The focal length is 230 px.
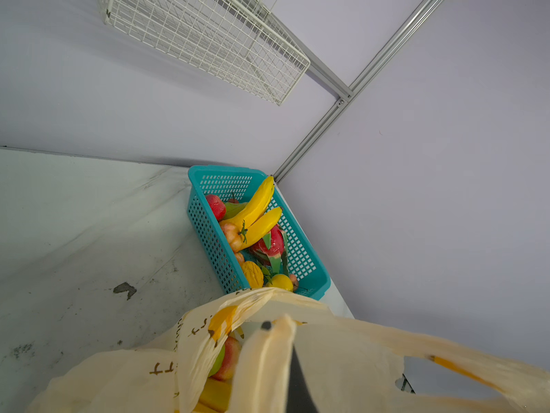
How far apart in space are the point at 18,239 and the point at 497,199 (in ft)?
3.107

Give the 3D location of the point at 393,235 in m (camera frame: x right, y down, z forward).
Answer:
(0.367, 0.083, 0.718)

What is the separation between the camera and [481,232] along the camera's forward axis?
1.938ft

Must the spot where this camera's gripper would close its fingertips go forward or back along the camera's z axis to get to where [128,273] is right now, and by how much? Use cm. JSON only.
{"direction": "forward", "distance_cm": 30.2}

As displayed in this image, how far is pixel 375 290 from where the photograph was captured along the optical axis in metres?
0.755

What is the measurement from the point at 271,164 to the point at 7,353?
2.504 feet

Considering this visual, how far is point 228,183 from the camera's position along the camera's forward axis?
0.597 m

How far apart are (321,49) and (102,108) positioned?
501 mm

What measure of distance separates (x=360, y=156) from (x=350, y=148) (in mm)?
45

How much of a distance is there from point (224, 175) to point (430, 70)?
63.3cm

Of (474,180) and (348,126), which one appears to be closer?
(474,180)

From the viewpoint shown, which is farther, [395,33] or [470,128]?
[395,33]

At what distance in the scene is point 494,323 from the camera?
1.909 ft

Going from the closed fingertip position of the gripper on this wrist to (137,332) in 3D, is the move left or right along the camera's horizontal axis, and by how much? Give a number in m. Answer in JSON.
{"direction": "left", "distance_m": 0.209}

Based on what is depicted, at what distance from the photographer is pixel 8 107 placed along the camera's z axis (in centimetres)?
36.3

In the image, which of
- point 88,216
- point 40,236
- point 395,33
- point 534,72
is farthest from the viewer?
point 395,33

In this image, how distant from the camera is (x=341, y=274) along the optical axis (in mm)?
826

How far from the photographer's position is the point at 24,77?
0.347 m

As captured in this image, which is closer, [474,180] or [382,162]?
[474,180]

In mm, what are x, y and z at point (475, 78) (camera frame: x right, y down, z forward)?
(514, -307, 586)

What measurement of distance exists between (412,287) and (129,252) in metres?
0.738

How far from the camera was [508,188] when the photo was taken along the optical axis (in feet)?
1.828

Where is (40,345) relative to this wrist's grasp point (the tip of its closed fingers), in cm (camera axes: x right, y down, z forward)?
(-28.7, 10.9, 19.4)

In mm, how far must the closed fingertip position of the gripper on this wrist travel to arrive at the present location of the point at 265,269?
448

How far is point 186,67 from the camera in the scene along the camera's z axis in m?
0.457

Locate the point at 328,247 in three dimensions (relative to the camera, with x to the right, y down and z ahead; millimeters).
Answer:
(197, 142, 854)

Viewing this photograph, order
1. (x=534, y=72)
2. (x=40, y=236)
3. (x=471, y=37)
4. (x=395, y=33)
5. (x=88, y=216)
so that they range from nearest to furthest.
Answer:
(x=40, y=236) < (x=88, y=216) < (x=534, y=72) < (x=471, y=37) < (x=395, y=33)
